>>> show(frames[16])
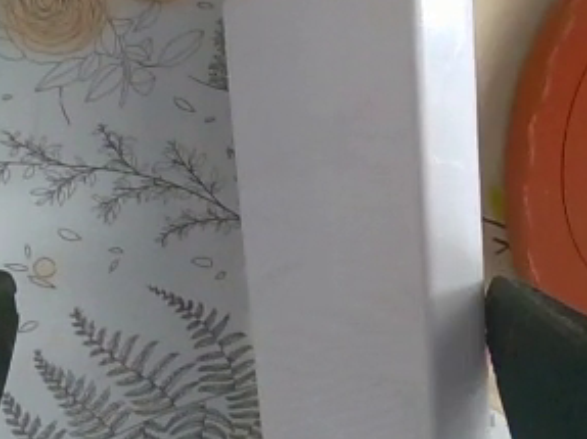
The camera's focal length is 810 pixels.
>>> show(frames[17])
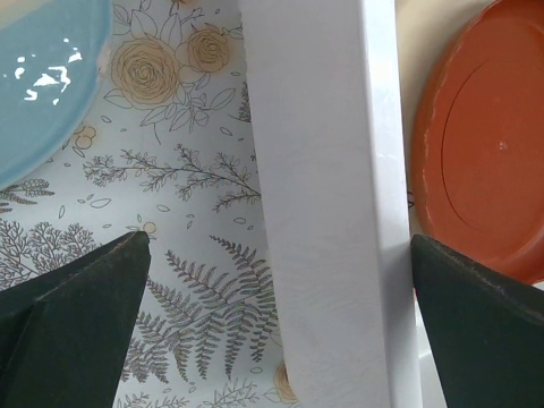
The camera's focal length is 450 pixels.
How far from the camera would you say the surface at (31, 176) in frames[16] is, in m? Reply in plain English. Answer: That's 0.271 meters.
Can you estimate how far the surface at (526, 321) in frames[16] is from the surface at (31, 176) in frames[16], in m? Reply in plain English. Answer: Approximately 0.192 meters.
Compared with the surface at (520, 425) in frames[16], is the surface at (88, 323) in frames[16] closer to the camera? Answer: nope
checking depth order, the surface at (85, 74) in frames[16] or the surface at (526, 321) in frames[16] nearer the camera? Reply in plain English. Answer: It looks like the surface at (526, 321) in frames[16] is nearer.
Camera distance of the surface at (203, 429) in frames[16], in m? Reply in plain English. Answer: 0.313 meters, roughly.
